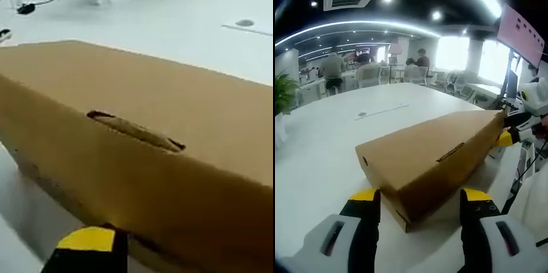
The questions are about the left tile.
Q1. What distance separates the surface at column 104, row 8 from the camera? No need to be exact.
A1. 69 cm.

Q2. is the surface at column 224, row 52 further away than 100 cm from cam
Yes or no?
A2. No.

Q3. How far is the surface at column 36, row 8 from where the picture was taken? No need to be exact.
A3. 88 cm.

